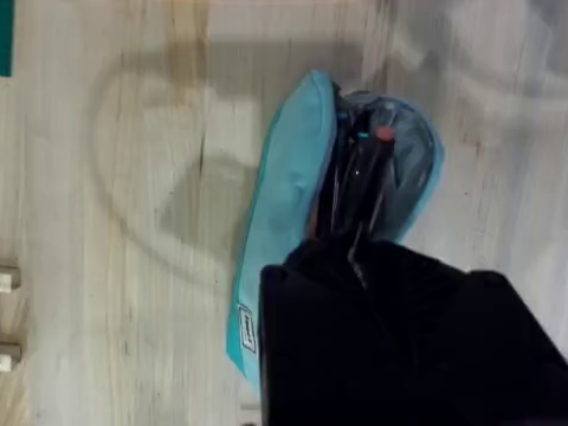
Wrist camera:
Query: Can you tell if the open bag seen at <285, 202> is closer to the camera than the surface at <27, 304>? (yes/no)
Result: yes
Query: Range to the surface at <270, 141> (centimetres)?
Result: roughly 30.5 centimetres
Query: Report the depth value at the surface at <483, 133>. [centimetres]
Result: roughly 33.8 centimetres
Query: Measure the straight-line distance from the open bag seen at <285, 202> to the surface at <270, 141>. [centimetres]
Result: roughly 7.0 centimetres
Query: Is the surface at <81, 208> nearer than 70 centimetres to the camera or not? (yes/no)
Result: yes
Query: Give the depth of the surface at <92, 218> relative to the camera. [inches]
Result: roughly 13.1 inches
